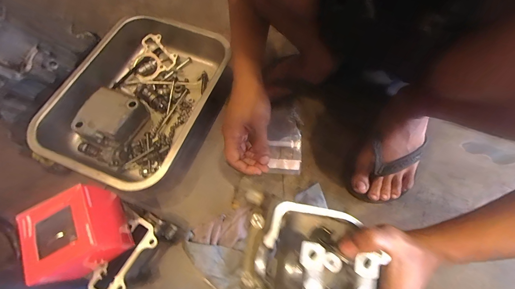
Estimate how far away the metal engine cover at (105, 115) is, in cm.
45.5
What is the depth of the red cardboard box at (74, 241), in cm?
28.5
